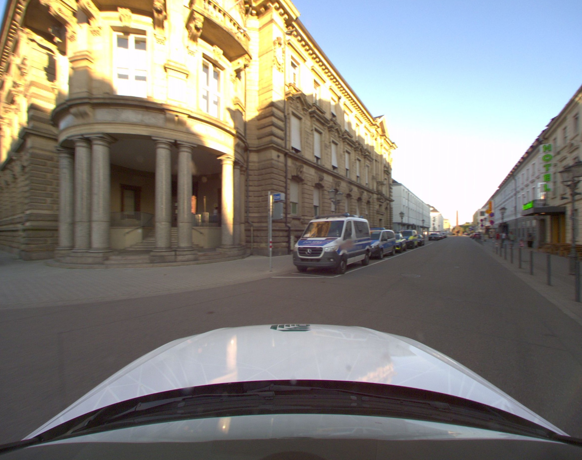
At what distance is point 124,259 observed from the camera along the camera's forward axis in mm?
11042

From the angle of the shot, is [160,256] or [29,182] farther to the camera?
[29,182]

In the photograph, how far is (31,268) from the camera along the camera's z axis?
35.4 feet

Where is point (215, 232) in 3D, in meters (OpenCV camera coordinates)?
(-5.33, 0.16, 16.93)

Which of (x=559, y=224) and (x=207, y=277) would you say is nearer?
(x=207, y=277)

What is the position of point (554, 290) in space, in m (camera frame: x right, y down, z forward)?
(7.46, 1.69, 6.98)

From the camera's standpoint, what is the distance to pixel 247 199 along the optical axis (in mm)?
16838

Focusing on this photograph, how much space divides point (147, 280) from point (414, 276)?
923 centimetres

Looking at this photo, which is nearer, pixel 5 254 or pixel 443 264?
pixel 443 264

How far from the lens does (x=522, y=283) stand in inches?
309

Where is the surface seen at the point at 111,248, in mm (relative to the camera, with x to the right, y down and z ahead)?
(-8466, 884, 11309)

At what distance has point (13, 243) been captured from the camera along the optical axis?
1830 centimetres

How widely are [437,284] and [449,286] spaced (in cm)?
30

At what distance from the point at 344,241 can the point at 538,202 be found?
29063mm

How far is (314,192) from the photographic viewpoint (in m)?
22.2

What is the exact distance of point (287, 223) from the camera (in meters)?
17.9

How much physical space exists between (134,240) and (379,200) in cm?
3107

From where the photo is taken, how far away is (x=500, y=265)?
39.5ft

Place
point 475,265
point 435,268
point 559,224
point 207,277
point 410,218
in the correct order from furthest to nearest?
1. point 410,218
2. point 559,224
3. point 475,265
4. point 435,268
5. point 207,277

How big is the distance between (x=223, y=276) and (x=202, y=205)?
13014mm

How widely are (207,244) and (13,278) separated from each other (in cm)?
910

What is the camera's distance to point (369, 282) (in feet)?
24.8

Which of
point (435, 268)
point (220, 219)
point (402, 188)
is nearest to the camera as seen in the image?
point (435, 268)
